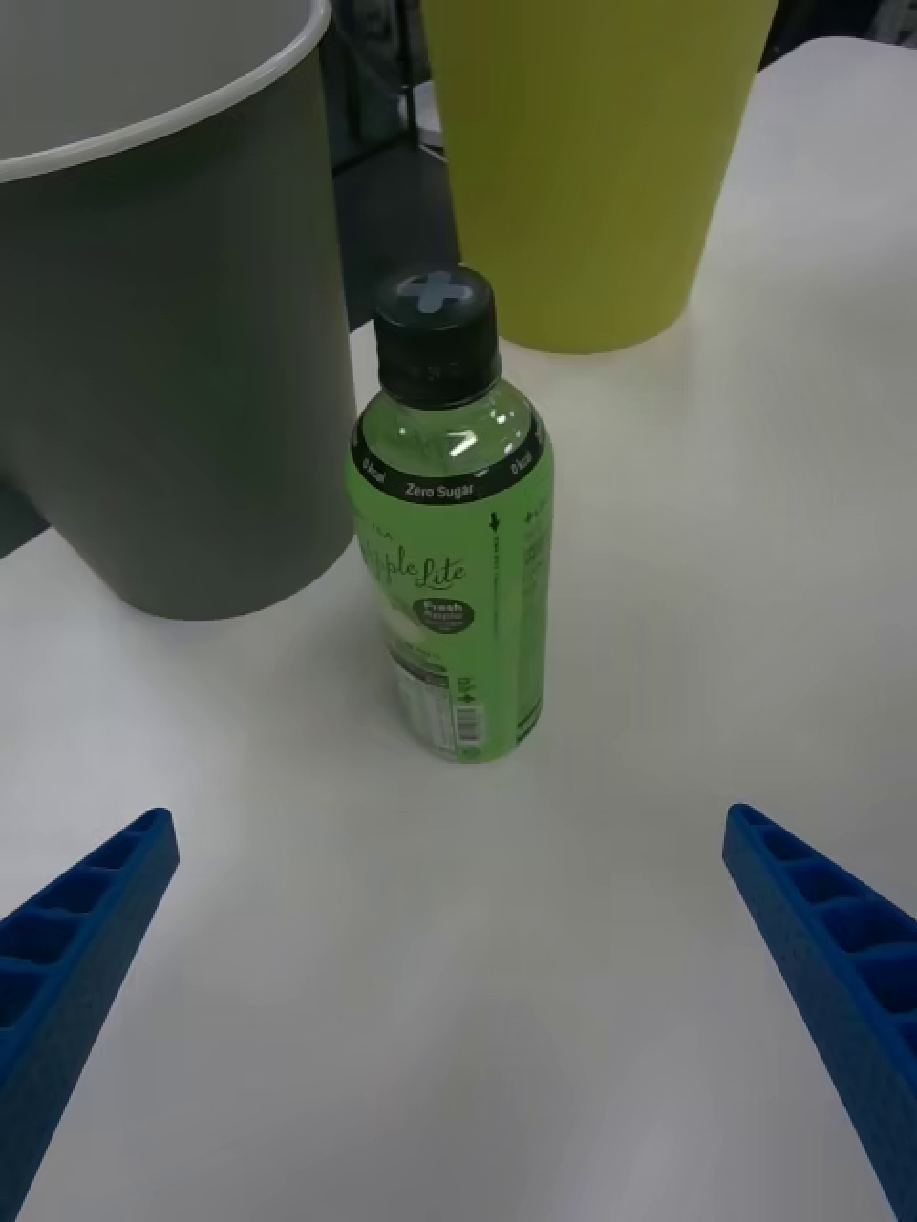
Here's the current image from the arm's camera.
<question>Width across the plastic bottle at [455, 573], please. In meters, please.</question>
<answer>roughly 0.060 m</answer>
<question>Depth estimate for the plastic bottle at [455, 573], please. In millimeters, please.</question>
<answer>roughly 220 mm</answer>
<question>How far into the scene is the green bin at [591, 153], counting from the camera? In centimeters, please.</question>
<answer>roughly 38.6 cm</answer>
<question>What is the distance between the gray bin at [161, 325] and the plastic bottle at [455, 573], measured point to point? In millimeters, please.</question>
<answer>roughly 133 mm</answer>
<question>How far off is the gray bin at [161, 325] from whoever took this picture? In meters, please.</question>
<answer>roughly 0.249 m</answer>
